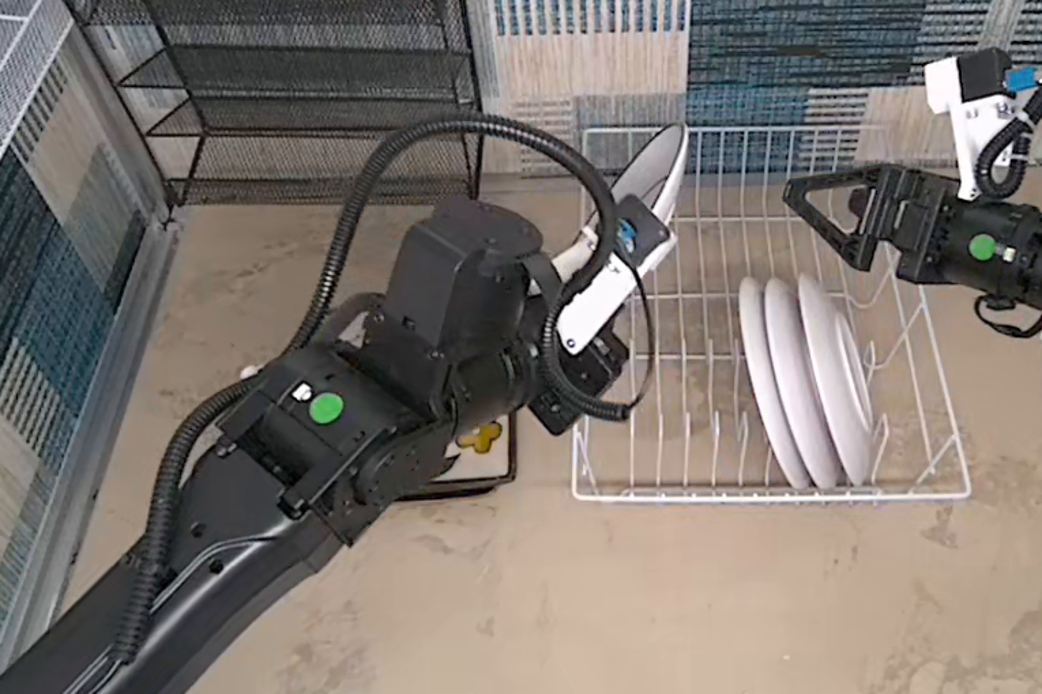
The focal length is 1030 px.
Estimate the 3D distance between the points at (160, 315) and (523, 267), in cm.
77.1
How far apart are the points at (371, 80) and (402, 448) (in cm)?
77.0
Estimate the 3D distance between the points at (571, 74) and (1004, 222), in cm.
64.3
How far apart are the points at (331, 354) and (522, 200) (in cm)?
70.9
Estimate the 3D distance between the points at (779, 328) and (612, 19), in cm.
41.8
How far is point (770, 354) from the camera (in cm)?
85.6
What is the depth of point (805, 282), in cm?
92.2
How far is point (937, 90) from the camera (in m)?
0.643
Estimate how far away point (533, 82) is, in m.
1.160
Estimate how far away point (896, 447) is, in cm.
100.7
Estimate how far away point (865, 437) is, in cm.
89.5
